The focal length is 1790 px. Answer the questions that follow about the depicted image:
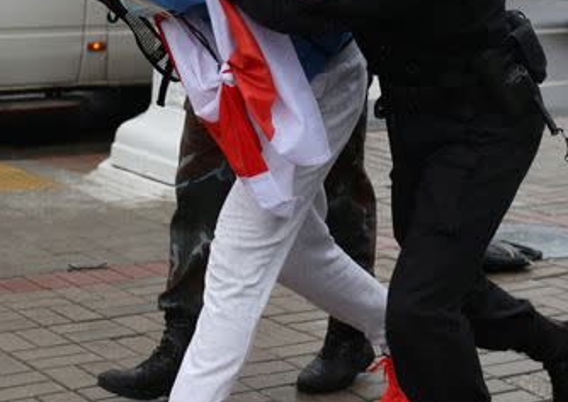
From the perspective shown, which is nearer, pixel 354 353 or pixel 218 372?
pixel 218 372

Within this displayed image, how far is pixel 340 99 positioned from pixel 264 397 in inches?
45.9

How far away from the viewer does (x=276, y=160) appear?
429cm

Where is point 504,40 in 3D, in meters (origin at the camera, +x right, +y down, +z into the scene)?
(0.53, -0.39, 4.32)

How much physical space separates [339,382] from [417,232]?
121cm

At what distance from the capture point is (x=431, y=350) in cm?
425

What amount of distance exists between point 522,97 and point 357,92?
0.51 metres

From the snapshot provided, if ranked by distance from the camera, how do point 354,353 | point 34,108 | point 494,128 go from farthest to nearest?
point 34,108, point 354,353, point 494,128

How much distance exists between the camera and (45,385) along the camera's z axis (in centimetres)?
538

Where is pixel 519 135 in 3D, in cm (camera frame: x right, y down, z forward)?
(57, -16, 434)

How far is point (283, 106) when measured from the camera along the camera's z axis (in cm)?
427

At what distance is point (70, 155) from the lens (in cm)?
975

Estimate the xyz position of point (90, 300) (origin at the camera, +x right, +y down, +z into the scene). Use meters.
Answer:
(-0.68, 0.35, 6.37)

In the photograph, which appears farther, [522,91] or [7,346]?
[7,346]

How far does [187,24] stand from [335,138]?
21.1 inches

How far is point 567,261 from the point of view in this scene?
716 centimetres

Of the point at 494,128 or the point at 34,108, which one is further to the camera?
the point at 34,108

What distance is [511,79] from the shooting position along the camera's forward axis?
4280mm

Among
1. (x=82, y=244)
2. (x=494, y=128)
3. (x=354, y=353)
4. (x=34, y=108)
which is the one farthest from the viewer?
(x=34, y=108)

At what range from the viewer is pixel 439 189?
169 inches

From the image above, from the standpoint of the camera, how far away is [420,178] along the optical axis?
4.38 m

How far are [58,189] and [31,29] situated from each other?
1807 millimetres

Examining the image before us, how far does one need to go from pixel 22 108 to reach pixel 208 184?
5344mm
